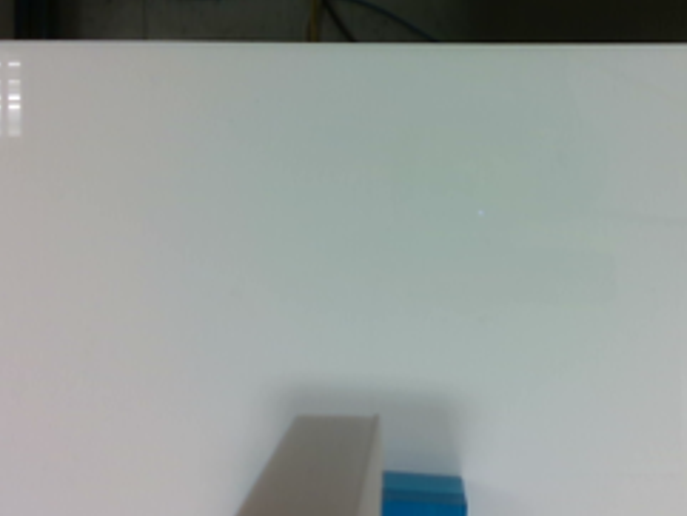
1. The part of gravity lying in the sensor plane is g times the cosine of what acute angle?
84°
